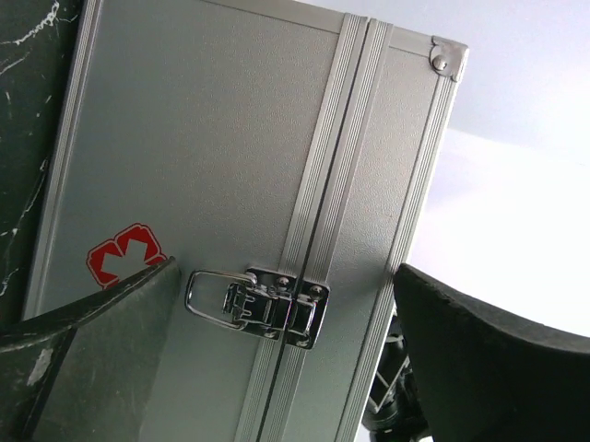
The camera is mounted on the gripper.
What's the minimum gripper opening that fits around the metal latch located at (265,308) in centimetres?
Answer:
Best guess: 3 cm.
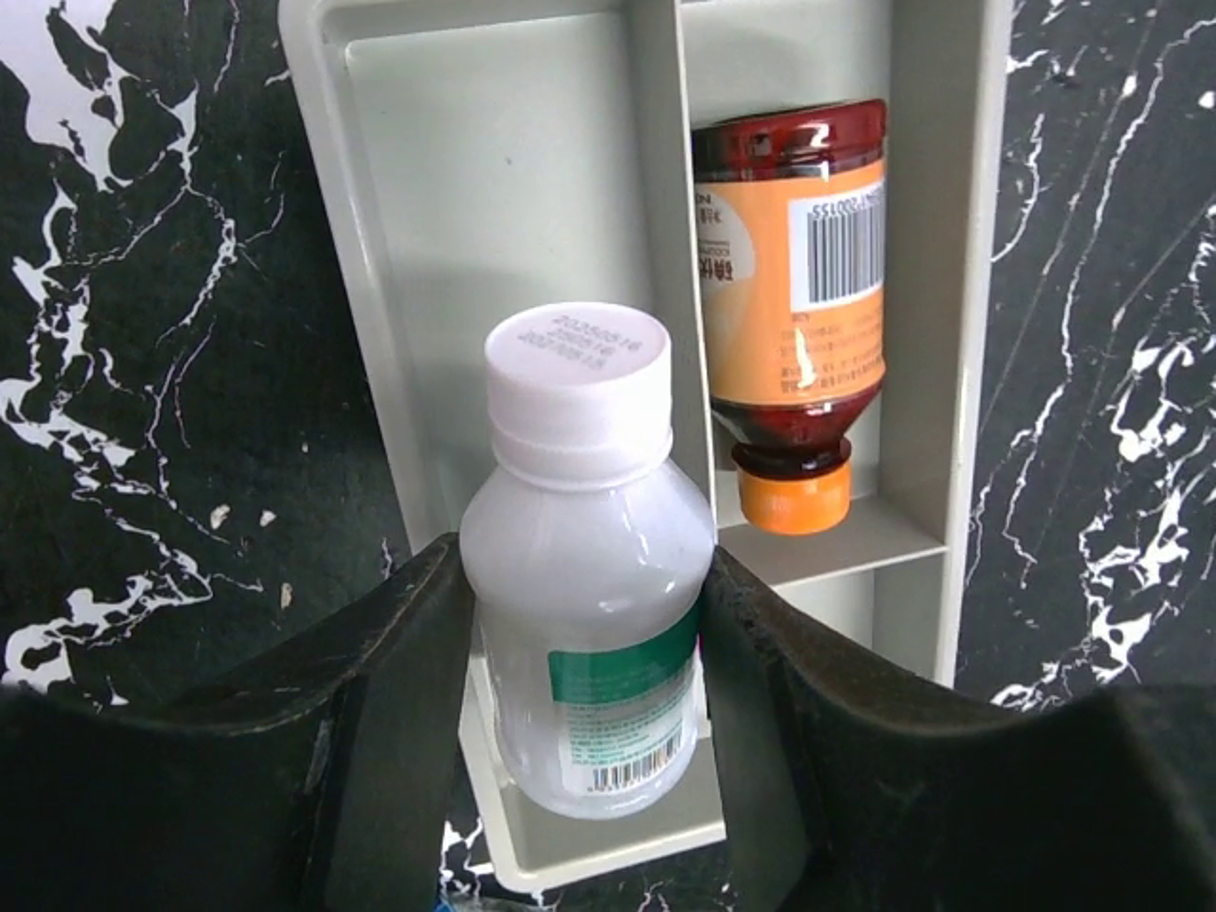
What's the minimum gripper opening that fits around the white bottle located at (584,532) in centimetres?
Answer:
Best guess: 4 cm.
